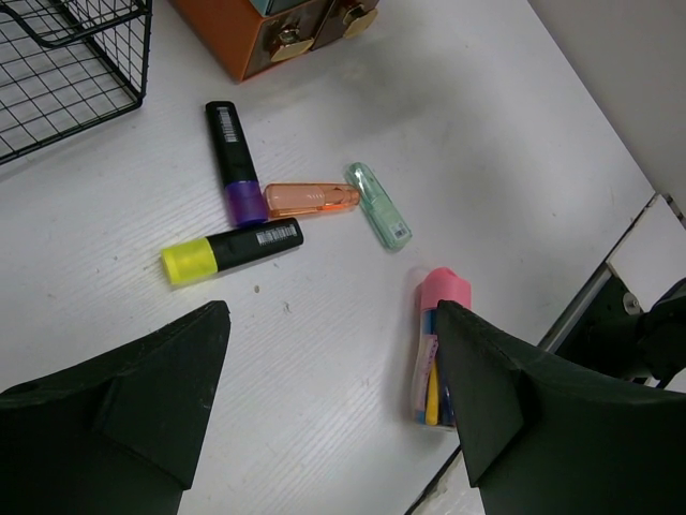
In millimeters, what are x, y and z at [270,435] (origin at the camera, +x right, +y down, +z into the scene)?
(-53, 121, 294)

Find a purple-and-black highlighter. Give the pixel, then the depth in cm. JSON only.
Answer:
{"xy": [236, 161], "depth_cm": 32.1}

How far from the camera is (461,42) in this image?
50.1 cm

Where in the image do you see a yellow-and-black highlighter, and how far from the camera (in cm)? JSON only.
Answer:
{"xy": [230, 249], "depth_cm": 30.1}

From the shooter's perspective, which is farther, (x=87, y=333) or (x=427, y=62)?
(x=427, y=62)

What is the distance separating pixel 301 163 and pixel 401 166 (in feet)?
0.341

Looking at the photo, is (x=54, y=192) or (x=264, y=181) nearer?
(x=54, y=192)

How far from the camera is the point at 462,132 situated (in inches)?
18.08

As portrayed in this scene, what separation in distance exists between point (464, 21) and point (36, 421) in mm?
589

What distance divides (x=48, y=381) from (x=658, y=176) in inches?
29.14

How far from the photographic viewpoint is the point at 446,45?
48.7 cm

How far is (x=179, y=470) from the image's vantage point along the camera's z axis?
0.105 metres

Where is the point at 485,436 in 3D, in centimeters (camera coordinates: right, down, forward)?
(3.2, 4.0, 9.7)

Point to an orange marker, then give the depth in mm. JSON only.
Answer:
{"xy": [311, 197], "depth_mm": 343}

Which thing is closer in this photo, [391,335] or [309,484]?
[309,484]

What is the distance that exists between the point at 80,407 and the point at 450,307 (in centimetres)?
10.0

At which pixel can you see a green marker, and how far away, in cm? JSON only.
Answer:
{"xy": [378, 206], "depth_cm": 37.1}

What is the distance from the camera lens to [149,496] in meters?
0.090

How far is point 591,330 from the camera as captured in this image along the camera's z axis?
17.38 inches

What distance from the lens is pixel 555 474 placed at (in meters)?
0.066

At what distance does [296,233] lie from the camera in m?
0.330
